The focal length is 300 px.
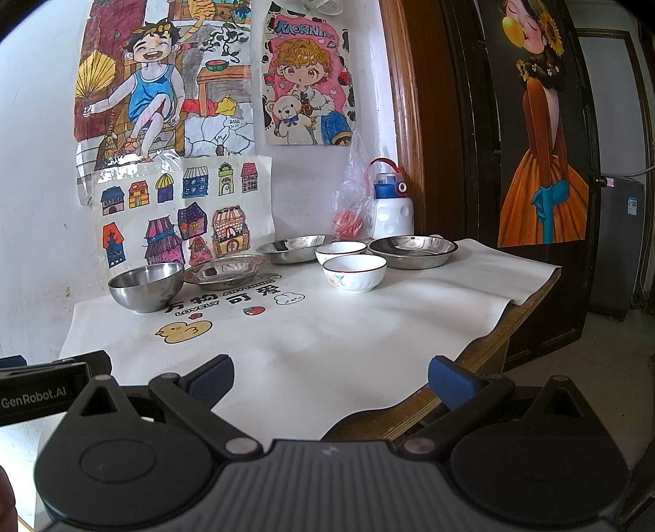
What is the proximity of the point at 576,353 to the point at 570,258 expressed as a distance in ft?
1.552

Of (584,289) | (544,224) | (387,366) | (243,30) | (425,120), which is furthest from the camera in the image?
(584,289)

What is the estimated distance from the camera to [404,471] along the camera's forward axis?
47 millimetres

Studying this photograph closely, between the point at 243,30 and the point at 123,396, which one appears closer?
the point at 123,396

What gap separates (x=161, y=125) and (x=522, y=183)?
1.044 metres

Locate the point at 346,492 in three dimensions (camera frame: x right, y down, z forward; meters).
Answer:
(0.003, 0.035, 0.042)

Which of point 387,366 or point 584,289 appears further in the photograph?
point 584,289

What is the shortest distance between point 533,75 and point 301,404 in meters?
1.228

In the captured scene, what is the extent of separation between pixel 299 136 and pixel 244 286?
1.252 feet

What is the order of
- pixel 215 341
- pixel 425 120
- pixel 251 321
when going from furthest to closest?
pixel 425 120 → pixel 251 321 → pixel 215 341

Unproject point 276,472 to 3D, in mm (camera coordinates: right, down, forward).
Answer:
(-10, 34, 47)

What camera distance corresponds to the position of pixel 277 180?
627 mm

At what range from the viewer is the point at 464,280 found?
16.37 inches

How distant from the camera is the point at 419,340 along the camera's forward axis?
0.279 metres

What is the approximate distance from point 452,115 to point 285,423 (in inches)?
33.90

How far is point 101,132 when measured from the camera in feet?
1.233

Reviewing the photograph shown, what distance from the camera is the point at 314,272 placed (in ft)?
1.662

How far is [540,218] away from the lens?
2.943 feet

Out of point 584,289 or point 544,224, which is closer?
point 544,224

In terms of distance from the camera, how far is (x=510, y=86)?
716 millimetres

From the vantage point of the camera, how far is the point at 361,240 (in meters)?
0.701

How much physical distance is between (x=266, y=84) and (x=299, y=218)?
32.2 centimetres

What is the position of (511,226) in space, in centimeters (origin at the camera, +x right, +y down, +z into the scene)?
(60.7, -19.3, 88.4)
